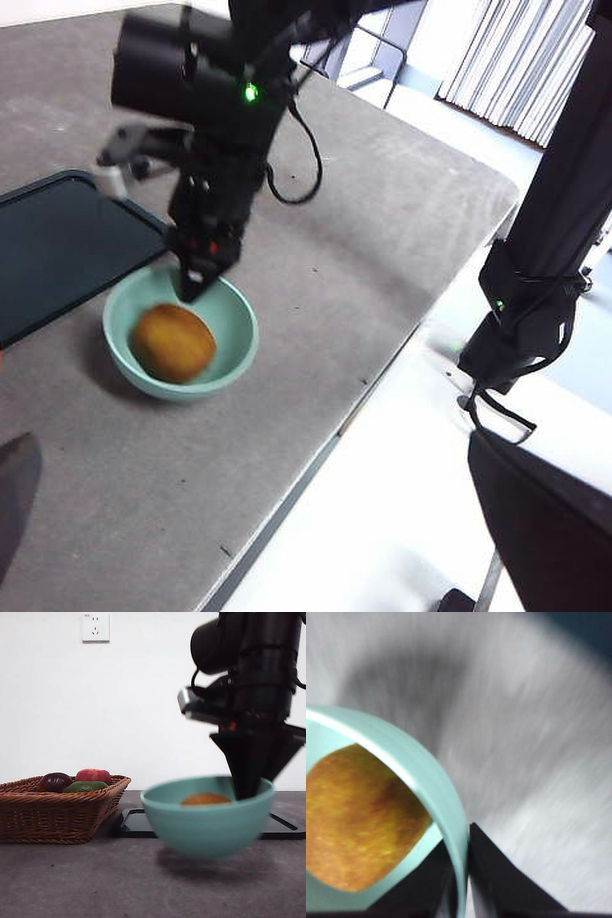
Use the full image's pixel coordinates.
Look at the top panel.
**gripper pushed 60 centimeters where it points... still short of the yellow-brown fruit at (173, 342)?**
no

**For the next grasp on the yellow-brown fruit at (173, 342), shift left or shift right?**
left

